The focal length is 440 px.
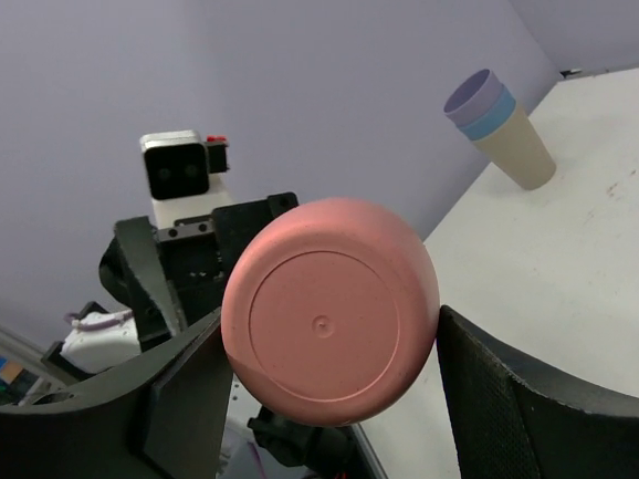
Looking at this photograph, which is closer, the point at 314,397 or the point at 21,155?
the point at 314,397

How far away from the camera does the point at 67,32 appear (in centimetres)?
66.6

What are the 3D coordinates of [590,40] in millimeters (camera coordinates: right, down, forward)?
(474, -348, 742)

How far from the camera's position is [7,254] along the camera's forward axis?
71.0 cm

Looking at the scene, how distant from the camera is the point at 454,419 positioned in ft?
0.386

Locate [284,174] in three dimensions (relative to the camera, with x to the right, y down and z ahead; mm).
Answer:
(-61, -116, 784)

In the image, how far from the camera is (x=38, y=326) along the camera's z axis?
2.436 ft

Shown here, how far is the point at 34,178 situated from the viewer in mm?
695

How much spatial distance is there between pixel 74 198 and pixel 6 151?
112 millimetres

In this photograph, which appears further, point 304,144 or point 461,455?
point 304,144

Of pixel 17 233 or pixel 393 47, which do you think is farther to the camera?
pixel 393 47

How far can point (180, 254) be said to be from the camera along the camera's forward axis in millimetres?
294

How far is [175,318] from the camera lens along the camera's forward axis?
232 mm

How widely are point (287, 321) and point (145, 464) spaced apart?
0.046 metres

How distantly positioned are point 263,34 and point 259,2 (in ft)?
0.158

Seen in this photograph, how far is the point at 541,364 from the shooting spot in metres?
0.091

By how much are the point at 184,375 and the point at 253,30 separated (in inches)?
29.00
